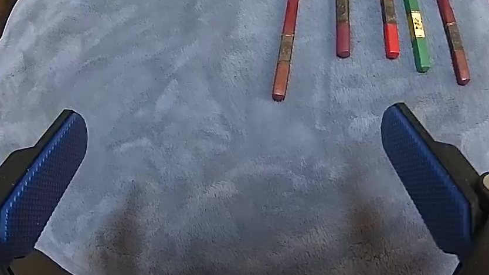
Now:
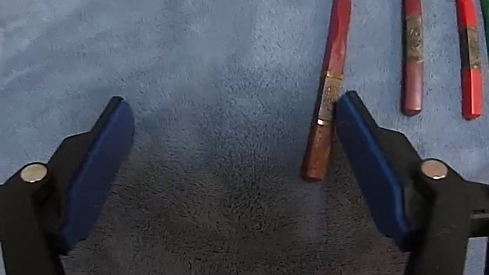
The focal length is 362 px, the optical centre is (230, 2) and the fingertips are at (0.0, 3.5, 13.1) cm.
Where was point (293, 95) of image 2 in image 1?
[262, 50]
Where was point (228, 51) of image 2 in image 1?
[222, 30]
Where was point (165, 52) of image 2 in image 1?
[185, 36]
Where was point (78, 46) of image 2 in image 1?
[131, 39]
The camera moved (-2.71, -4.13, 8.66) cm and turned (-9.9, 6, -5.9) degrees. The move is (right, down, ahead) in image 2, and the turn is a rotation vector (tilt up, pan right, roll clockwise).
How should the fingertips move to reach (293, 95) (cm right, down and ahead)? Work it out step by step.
Match in image 1: (262, 50)
Lens distortion: small
With the camera's turn undone = (262, 50) rotated by (9.9, -6, 5.9) degrees = (222, -12)
Shift in y = -12 - 95 = -107 px
Pixels from centre = -12 - 2 = -14 px
Depth = (focal length · move down - pixels from centre · move ahead) / shift = (362 · (-4.13) - (-14) · 8.66) / (-107) = (-1495.06 - (-121.24)) / (-107) = -1373.82 / (-107) = 12.8 cm
Right of the camera = (x - centre x) · depth / focal length = (293 - 230) · 12.8 / 362 = 2.2 cm
Down from the camera = (y - centre y) · depth / focal length = (95 - 2) · 12.8 / 362 = 3.3 cm
From the fingertips = (right, down, depth) - fingertips = (2.2, 3.3, 12.8) - (0.0, 3.5, 13.1) = (2.2, -0.2, -0.3) cm
Between the fingers? maybe
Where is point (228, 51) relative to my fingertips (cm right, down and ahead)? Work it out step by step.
Match in image 1: (222, 30)
Lens distortion: small
With the camera's turn undone = (222, 30) rotated by (9.9, -6, 5.9) degrees = (184, -36)
Shift in y = -36 - 51 = -87 px
Pixels from centre = -36 - 2 = -38 px
Depth = (focal length · move down - pixels from centre · move ahead) / shift = (362 · (-4.13) - (-38) · 8.66) / (-87) = (-1495.06 - (-329.08)) / (-87) = -1165.98 / (-87) = 13.4 cm
Right of the camera = (x - centre x) · depth / focal length = (228 - 230) · 13.4 / 362 = -0.1 cm
Down from the camera = (y - centre y) · depth / focal length = (51 - 2) · 13.4 / 362 = 1.8 cm
From the fingertips = (right, down, depth) - fingertips = (-0.1, 1.8, 13.4) - (0.0, 3.5, 13.1) = (-0.1, -1.7, 0.3) cm
Between the fingers? maybe
